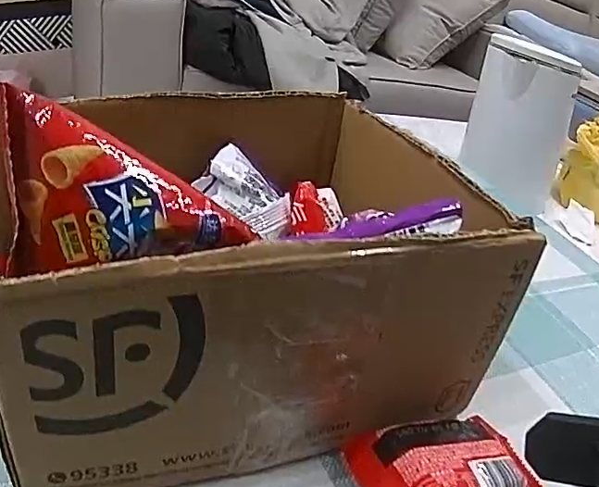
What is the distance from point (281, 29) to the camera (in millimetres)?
1422

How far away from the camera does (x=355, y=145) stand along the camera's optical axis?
33.9cm

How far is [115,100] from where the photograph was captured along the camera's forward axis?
0.287m

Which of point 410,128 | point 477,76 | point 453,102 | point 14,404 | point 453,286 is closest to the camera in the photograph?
point 14,404

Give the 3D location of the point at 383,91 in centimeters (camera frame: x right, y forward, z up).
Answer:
(25.4, 162.7, 44.8)

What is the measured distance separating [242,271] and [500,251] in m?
0.108

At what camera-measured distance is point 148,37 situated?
120.9cm

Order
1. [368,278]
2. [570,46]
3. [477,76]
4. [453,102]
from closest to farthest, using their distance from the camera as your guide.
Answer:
[368,278] → [453,102] → [477,76] → [570,46]

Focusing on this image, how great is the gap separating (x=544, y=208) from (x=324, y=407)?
0.770 metres

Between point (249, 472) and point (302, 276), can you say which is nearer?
point (302, 276)

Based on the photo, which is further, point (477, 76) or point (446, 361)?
point (477, 76)

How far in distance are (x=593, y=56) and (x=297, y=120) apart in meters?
2.428

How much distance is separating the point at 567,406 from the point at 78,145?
30.0cm

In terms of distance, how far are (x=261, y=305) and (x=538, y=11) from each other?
306.0cm

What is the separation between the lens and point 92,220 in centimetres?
15.9

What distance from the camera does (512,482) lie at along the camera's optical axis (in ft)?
0.691

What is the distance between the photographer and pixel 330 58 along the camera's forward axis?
1.479 meters

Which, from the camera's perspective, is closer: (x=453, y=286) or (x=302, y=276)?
(x=302, y=276)

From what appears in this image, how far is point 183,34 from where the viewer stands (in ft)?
4.110

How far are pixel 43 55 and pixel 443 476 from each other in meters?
2.069

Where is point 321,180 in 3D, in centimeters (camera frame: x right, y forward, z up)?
(1.5, 36.3, 4.1)

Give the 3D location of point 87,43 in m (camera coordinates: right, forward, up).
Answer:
(-0.539, 1.378, 0.547)

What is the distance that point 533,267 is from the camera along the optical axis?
232mm
